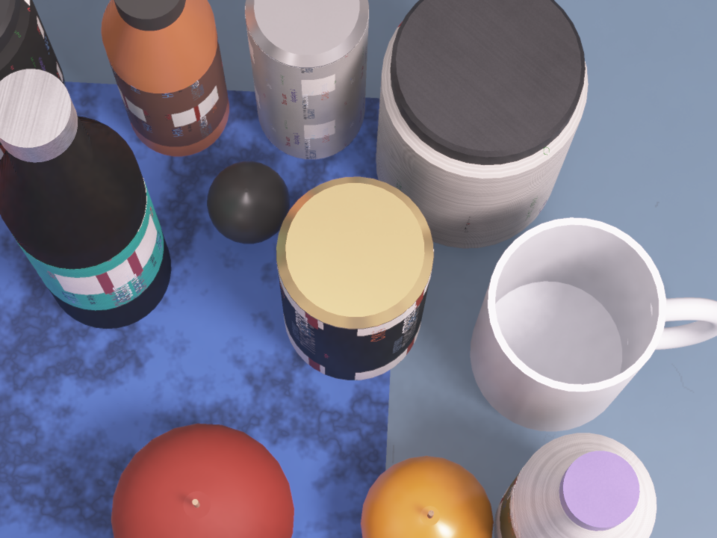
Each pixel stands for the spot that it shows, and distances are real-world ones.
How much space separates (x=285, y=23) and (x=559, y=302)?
0.206 metres

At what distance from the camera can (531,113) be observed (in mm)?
733

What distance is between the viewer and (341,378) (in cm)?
83.9

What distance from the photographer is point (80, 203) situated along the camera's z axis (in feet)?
2.272

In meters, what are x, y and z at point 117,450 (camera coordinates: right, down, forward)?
(-0.114, 0.086, 0.836)

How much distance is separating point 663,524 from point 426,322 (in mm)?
147

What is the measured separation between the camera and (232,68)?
88.7 centimetres

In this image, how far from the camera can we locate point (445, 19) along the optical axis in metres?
0.743

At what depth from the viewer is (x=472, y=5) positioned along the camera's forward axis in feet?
2.444

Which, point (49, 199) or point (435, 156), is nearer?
point (49, 199)

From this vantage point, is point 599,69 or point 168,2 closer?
point 168,2

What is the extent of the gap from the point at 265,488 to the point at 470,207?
15.4 centimetres

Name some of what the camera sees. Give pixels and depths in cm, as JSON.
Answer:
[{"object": "ball", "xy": [248, 202], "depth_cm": 82.7}, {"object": "bottle", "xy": [579, 492], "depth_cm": 68.7}]

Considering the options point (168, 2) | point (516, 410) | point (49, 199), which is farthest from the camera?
point (516, 410)

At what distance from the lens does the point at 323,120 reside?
2.674ft

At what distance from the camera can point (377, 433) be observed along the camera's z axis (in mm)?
840

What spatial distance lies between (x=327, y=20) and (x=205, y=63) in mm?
64

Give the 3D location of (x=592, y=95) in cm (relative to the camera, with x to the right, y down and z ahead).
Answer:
(11.8, -8.7, 88.6)
